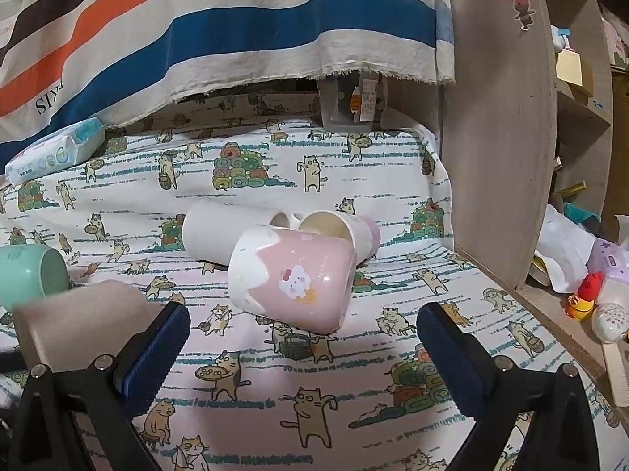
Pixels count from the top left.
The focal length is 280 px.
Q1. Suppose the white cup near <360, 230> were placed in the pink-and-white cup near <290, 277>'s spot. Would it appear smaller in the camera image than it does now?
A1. No.

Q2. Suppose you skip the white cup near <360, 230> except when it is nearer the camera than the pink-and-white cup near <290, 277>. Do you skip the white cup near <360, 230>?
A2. Yes.

